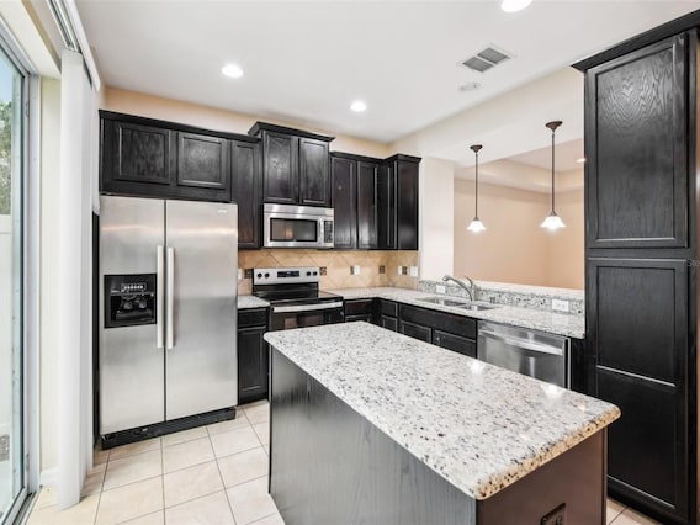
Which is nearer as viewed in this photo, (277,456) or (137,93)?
(277,456)

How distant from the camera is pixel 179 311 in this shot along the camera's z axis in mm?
2646

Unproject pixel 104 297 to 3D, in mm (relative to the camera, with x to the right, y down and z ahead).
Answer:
(-1729, 247, 2397)

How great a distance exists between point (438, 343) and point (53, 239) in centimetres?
292

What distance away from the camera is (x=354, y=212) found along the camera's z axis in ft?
13.6

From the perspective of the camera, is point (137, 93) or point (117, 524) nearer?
point (117, 524)

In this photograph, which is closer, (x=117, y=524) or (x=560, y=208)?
(x=117, y=524)

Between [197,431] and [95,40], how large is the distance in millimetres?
2928

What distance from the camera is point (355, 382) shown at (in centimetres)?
117

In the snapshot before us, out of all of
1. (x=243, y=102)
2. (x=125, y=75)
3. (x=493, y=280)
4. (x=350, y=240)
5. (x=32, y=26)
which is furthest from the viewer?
(x=493, y=280)

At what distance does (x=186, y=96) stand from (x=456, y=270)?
174 inches

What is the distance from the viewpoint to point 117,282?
2.44 metres

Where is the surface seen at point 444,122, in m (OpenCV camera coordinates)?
(1.02, -1.53, 3.88)

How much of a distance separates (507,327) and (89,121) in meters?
3.04

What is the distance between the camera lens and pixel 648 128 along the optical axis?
188cm

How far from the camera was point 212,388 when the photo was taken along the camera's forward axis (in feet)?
9.20

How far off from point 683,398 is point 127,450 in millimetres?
3345

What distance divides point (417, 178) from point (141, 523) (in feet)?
12.8

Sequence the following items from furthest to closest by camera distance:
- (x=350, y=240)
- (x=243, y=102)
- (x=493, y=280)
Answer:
(x=493, y=280), (x=350, y=240), (x=243, y=102)

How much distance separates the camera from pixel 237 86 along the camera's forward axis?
9.96 feet

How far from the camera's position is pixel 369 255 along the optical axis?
15.3 ft

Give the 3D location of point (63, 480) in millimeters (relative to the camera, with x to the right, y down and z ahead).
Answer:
(-1565, 1186, 1852)

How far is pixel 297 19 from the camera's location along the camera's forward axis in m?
2.17
